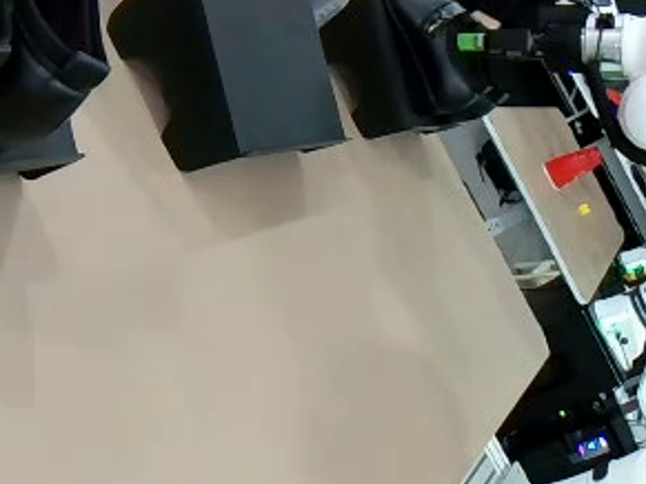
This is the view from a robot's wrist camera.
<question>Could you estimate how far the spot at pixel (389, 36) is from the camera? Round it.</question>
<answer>103 centimeters.</answer>
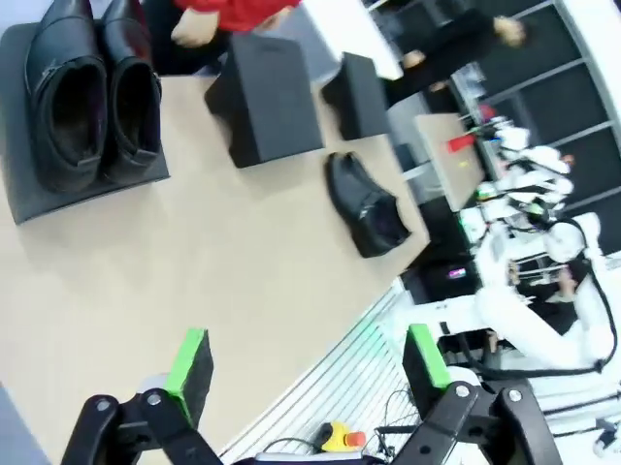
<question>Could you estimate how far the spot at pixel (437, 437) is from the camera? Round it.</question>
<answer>8 centimeters.</answer>
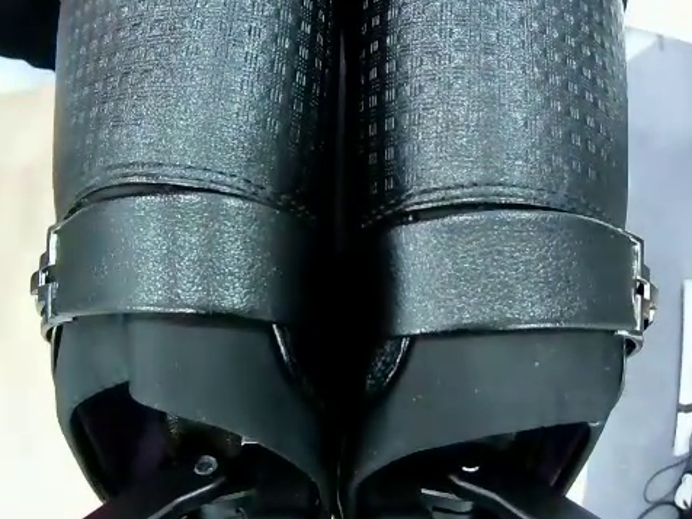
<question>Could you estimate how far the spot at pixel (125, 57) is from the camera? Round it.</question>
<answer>9 centimeters.</answer>
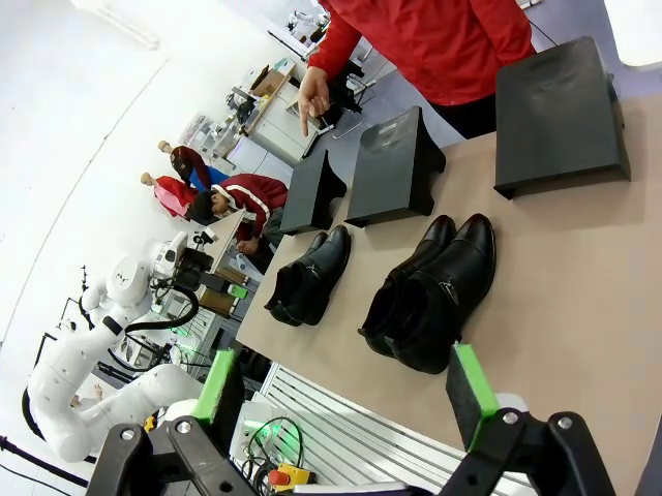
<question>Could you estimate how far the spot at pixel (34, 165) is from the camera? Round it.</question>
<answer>364 centimeters.</answer>
